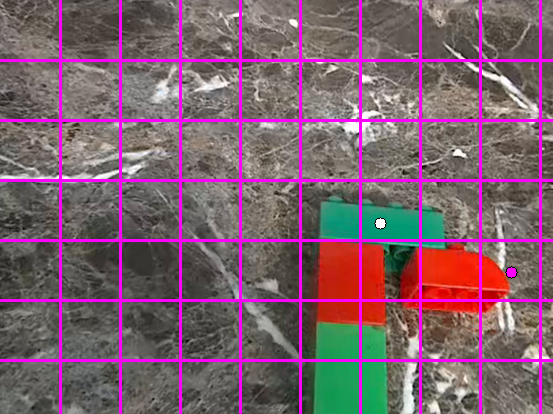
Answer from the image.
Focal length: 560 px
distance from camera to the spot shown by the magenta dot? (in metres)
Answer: 0.298 m
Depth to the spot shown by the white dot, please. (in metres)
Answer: 0.272 m
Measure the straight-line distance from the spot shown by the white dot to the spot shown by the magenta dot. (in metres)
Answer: 0.089 m
